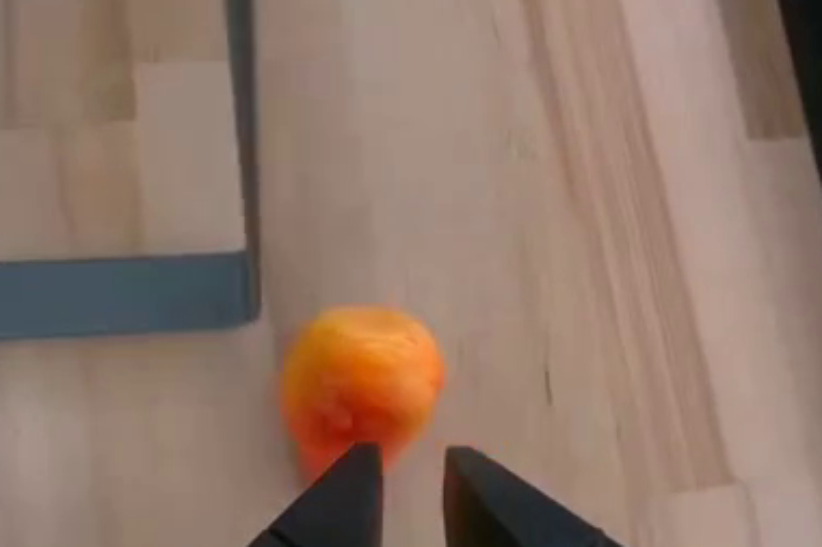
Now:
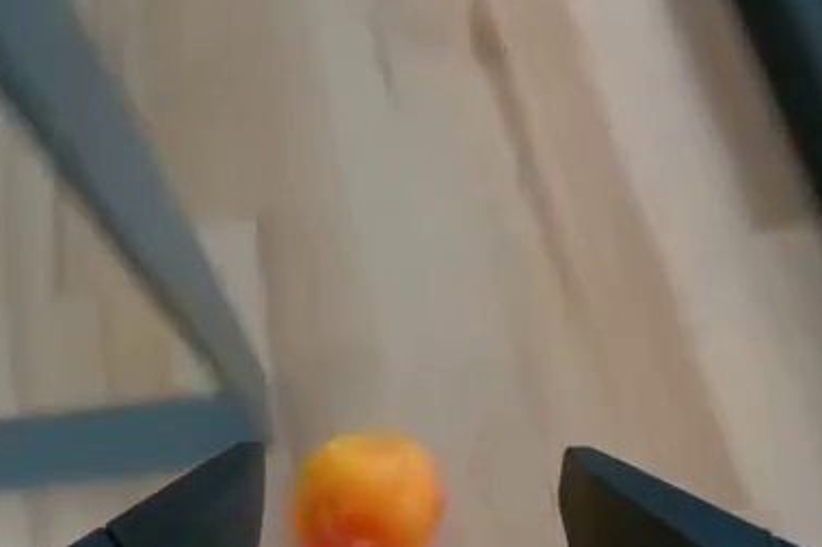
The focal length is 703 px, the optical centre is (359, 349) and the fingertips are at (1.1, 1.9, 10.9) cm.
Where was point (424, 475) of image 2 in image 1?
[428, 355]
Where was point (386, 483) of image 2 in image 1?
[389, 363]
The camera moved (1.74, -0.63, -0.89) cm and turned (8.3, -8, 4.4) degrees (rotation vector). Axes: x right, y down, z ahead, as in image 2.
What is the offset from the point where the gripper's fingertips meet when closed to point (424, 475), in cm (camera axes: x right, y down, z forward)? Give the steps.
In image 1: (428, 355)
Lens distortion: small
Corrected for the turn = (428, 355) rotated by (-8.3, 8, -4.4) degrees = (535, 450)
Shift in x = 535 - 424 = 111 px
Pixels from centre = 535 - 359 = 176 px
Depth = (focal length × move right - pixels from centre × move ahead) / shift = (703 × 1.74 - 176 × (-0.89)) / 111 = (1223.22 - (-156.64)) / 111 = 1379.86 / 111 = 12.4 cm
Right of the camera = (x - centre x) × depth / focal length = (424 - 359) × 12.4 / 703 = 1.1 cm
Down from the camera = (y - centre y) × depth / focal length = (475 - 349) × 12.4 / 703 = 2.2 cm
From the fingertips = (right, down, depth) - fingertips = (1.1, 2.2, 12.4) - (1.1, 1.9, 10.9) = (0.0, 0.3, 1.5) cm
Between the fingers? maybe
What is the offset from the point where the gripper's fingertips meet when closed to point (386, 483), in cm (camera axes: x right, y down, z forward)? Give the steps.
In image 1: (389, 363)
Lens distortion: small
Corrected for the turn = (389, 363) rotated by (-8.3, 8, -4.4) degrees = (495, 461)
Shift in x = 495 - 386 = 109 px
Pixels from centre = 495 - 359 = 136 px
Depth = (focal length × move right - pixels from centre × move ahead) / shift = (703 × 1.74 - 136 × (-0.89)) / 109 = (1223.22 - (-121.04)) / 109 = 1344.26 / 109 = 12.3 cm
Right of the camera = (x - centre x) × depth / focal length = (386 - 359) × 12.3 / 703 = 0.5 cm
Down from the camera = (y - centre y) × depth / focal length = (483 - 349) × 12.3 / 703 = 2.3 cm
From the fingertips = (right, down, depth) - fingertips = (0.5, 2.3, 12.3) - (1.1, 1.9, 10.9) = (-0.6, 0.4, 1.4) cm
Between the fingers? maybe
